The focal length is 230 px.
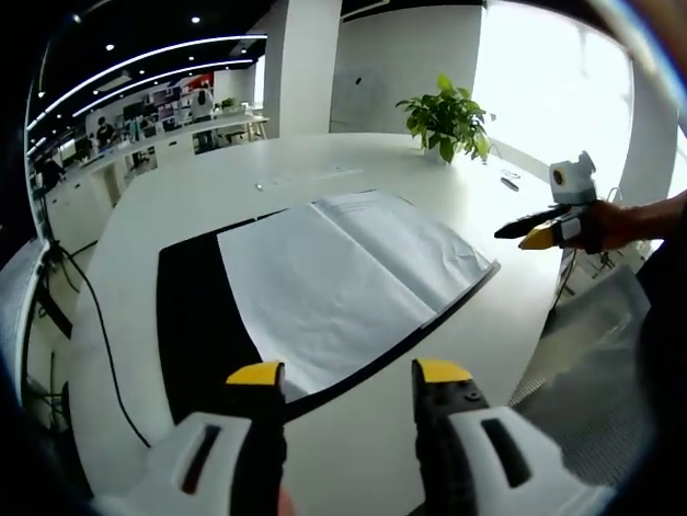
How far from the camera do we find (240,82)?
186.54 inches

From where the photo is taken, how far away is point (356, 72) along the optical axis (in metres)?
2.608

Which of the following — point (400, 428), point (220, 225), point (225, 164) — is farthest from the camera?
point (225, 164)

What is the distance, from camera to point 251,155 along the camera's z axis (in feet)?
2.426

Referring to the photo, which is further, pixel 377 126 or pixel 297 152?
pixel 377 126

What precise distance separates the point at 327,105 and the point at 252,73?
15.178 feet

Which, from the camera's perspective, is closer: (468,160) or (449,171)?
(449,171)

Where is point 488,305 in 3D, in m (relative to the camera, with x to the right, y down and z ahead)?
(0.196, 0.064, 0.266)

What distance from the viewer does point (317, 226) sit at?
0.365m

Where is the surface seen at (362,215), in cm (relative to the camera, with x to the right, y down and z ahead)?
(3.2, -7.4, 39.7)

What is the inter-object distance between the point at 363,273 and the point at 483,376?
192 mm

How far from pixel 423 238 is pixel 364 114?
324.8 cm

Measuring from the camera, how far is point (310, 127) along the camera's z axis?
267.3 centimetres

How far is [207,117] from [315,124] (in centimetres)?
236.4

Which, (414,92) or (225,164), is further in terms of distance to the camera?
(414,92)

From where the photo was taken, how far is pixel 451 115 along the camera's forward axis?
0.677 m

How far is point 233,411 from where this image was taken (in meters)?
0.062

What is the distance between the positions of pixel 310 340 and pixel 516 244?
459 millimetres

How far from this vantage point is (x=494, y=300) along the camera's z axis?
0.273m

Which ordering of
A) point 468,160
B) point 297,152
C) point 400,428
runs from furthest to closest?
point 468,160 > point 297,152 > point 400,428

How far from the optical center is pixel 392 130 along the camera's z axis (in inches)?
105.78

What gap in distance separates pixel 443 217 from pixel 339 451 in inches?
17.49

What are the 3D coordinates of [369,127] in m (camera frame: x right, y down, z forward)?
(0.368, -1.866, 2.922)
